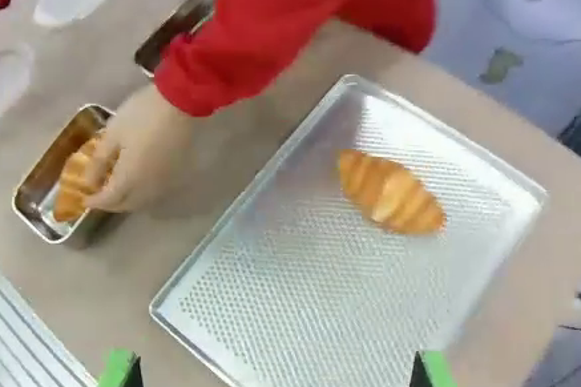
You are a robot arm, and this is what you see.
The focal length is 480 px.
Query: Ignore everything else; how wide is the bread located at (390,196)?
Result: 6.8 centimetres
